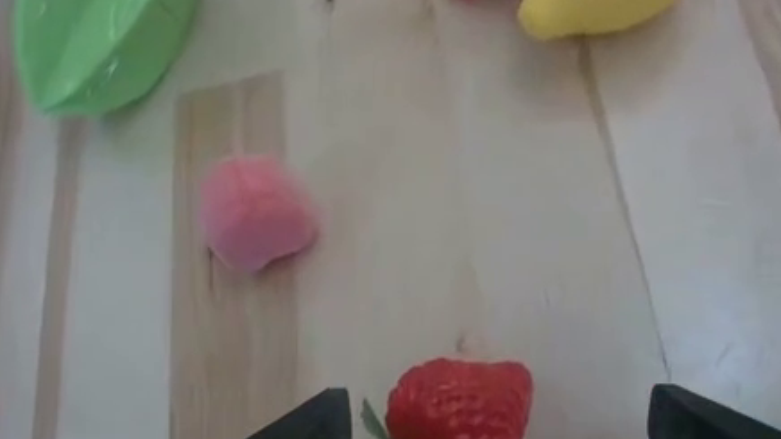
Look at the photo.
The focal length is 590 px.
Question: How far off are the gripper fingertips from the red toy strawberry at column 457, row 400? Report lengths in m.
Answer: 0.016

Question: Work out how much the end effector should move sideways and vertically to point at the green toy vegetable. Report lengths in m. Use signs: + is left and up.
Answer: (0.113, 0.073)

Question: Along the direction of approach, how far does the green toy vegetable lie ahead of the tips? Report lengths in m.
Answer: 0.093

